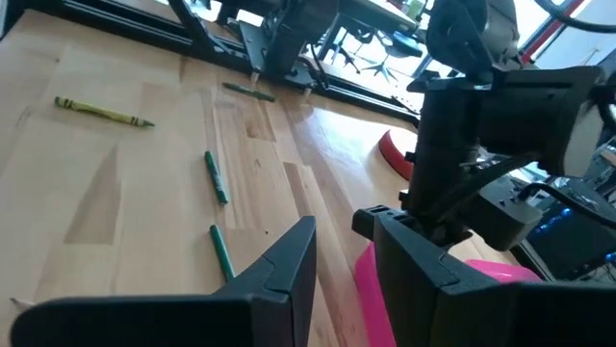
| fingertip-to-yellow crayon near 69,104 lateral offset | left 26 cm |
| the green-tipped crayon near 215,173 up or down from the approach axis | down |
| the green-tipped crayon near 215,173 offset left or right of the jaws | left 12 cm |
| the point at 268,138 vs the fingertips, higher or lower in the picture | higher |
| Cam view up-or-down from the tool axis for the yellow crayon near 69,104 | up |
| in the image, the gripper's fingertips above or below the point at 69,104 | below |
